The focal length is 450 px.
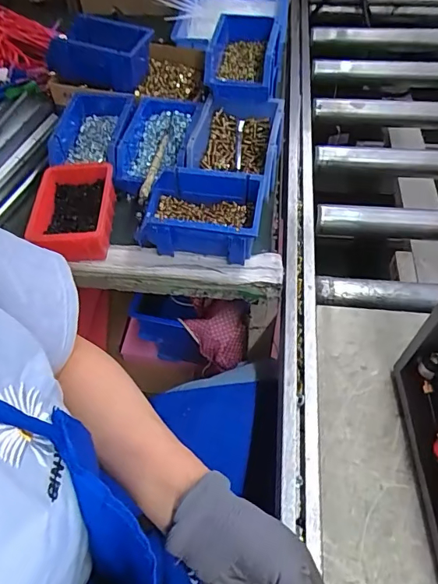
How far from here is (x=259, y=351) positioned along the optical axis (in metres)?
0.711

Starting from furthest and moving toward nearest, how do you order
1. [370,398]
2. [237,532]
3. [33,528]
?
1. [370,398]
2. [237,532]
3. [33,528]

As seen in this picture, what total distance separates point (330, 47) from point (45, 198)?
2.633 feet

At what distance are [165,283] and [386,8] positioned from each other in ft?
3.254

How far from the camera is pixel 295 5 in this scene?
1068mm

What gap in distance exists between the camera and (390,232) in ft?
2.331

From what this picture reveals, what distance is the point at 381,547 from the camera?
1.409 ft

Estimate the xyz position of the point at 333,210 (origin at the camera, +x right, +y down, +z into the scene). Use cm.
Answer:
(18.2, -13.0, 71.4)

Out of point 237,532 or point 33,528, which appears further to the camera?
point 237,532

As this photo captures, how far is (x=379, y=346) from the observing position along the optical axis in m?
0.549

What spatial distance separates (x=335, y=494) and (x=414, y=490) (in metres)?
0.082

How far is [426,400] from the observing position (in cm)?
49.2

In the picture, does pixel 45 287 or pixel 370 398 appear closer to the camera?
pixel 45 287

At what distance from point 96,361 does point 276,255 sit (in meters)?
0.288

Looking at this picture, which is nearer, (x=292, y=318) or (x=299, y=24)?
(x=292, y=318)

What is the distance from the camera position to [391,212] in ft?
2.325

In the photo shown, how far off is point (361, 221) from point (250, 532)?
521mm

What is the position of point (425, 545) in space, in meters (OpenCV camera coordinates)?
(0.199, 0.245, 0.432)

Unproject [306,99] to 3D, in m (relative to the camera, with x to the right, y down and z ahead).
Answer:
(0.177, -0.390, 0.907)

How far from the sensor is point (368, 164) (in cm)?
79.6

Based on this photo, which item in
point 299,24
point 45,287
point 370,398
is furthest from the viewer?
point 299,24

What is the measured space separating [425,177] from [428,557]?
618 mm

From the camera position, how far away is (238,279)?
1.908 ft
